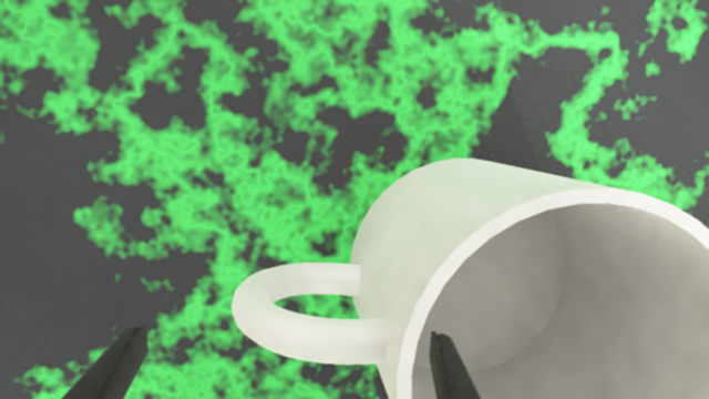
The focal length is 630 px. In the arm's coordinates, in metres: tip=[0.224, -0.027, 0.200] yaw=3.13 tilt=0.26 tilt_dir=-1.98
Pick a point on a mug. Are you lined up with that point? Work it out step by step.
Mug: at (512, 296)
Where the gripper would land: (287, 229)
Gap right in the picture ≈ 0.080 m
Gap up in the picture ≈ -0.023 m
Picture right, in the arm's axes = (cos(yaw), sin(yaw)) = (cos(3.13), sin(3.13)) = (-1.000, 0.012)
Picture up, in the arm's axes = (-sin(yaw), cos(yaw)) = (-0.012, -1.000)
Move = gap right · picture right + gap up · picture up = 0.080 · (-1.000, 0.012) + (-0.023) · (-0.012, -1.000) = (-0.080, 0.024) m
Goal = tip + move = (0.224, -0.027) + (-0.080, 0.024) = (0.144, -0.003) m
Length of the move = √((-0.080)² + 0.024²) = 0.084 m
Lined up (within 0.02 m)? 0.084 ≥ 0.02, so no
